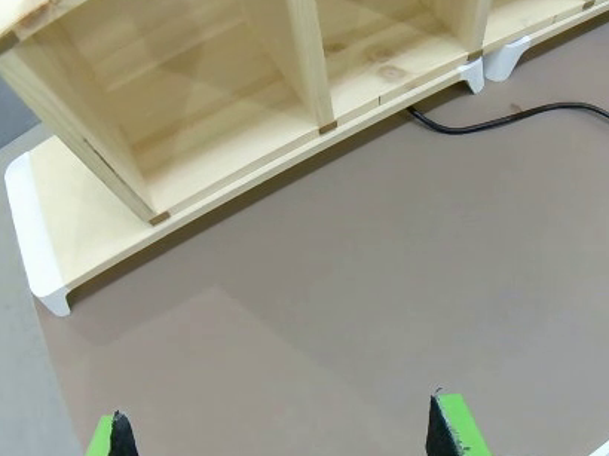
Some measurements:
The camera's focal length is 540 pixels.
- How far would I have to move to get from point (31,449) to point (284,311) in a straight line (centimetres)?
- 119.7 cm
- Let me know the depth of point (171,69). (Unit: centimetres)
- 58.2 cm
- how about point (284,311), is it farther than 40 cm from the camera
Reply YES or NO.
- YES
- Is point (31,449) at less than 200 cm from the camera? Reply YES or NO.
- YES
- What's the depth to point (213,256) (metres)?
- 0.560 m
